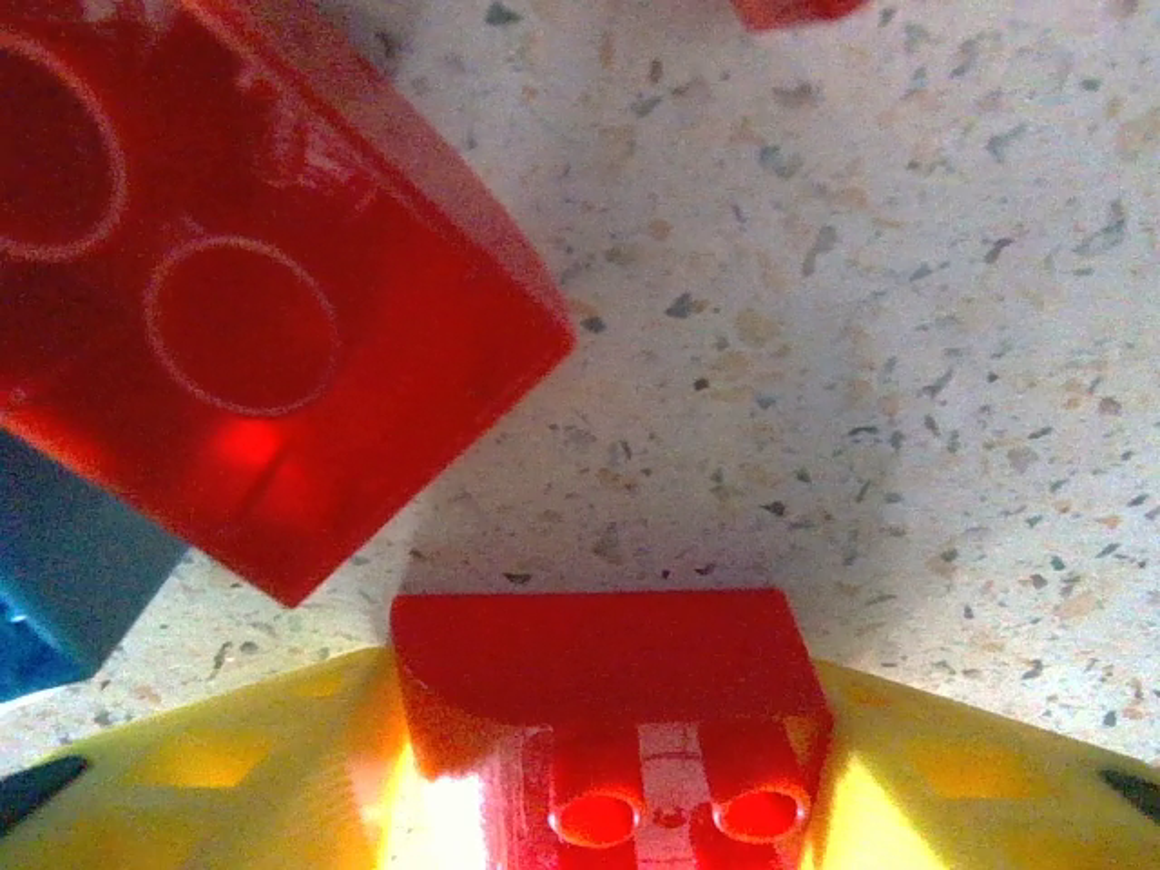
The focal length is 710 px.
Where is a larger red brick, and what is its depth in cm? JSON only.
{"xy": [238, 272], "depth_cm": 4.5}
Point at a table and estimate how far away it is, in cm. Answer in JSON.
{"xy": [870, 363], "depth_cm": 7.2}
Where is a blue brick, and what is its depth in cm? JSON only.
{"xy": [64, 580], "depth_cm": 6.0}
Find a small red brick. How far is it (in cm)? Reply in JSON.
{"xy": [608, 696], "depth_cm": 7.3}
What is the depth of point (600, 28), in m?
0.058
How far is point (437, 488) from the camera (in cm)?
7.8
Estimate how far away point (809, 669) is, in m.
0.075
